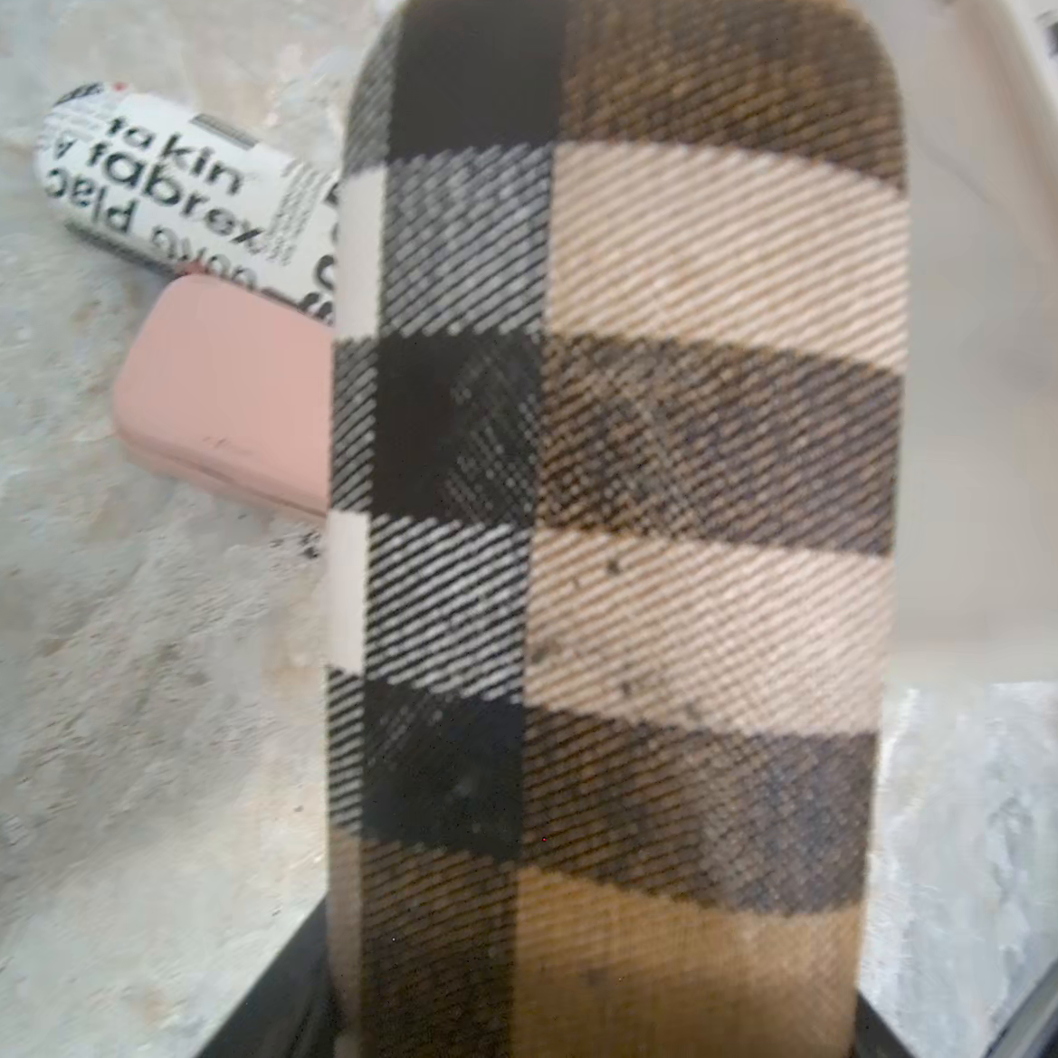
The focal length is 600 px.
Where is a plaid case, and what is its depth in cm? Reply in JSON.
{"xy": [624, 223], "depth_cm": 5.3}
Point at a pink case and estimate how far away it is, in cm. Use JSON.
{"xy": [226, 373], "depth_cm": 21.8}
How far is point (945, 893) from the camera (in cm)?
30.8
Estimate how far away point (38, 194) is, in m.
0.242
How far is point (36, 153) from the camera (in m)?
0.228
